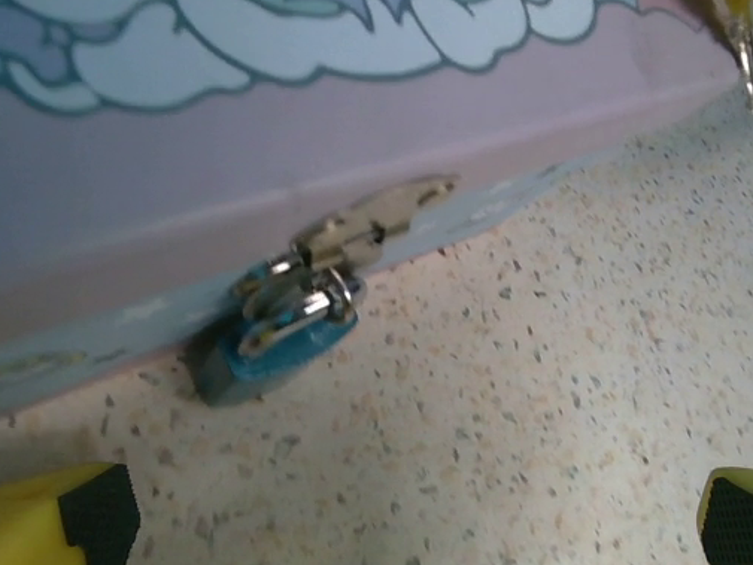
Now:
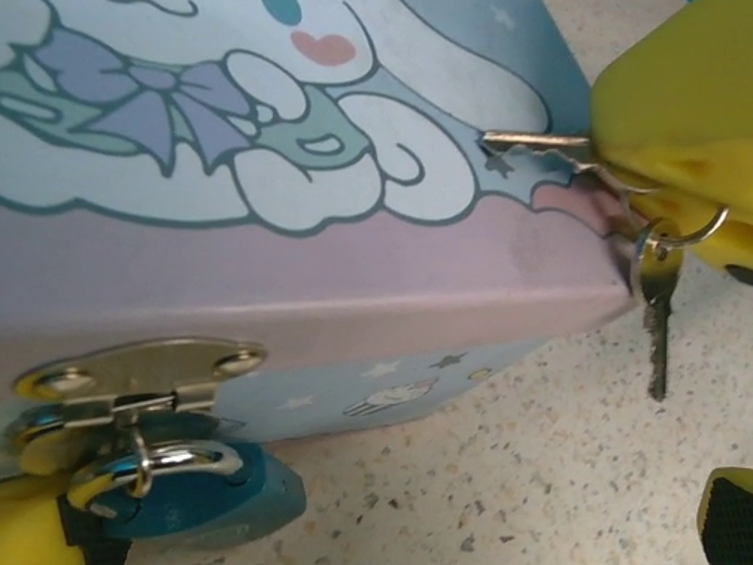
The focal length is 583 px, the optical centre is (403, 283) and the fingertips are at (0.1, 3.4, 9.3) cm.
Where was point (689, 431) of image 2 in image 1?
[714, 233]
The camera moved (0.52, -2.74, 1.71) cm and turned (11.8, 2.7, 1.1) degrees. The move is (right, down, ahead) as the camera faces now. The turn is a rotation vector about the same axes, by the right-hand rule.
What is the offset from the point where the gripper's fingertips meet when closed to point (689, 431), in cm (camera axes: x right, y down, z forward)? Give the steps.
Same point in image 1: (714, 233)
Lens distortion: small
Corrected for the turn = (714, 233) rotated by (-11.8, -2.7, -1.1) degrees = (680, 348)
Shift in y = 348 - 431 = -83 px
Pixels from centre = 348 - 283 = 65 px
Depth = (focal length * move down - pixels from centre * move ahead) / shift = (583 * (-2.74) - 65 * 1.71) / (-83) = (-1597.42 - 111.15) / (-83) = -1708.57 / (-83) = 20.6 cm
Right of the camera = (x - centre x) * depth / focal length = (689 - 403) * 20.6 / 583 = 10.1 cm
Down from the camera = (y - centre y) * depth / focal length = (431 - 283) * 20.6 / 583 = 5.2 cm
From the fingertips = (right, down, depth) - fingertips = (10.1, 5.2, 20.6) - (0.1, 3.4, 9.3) = (10.0, 1.8, 11.3) cm
Between the fingers? no
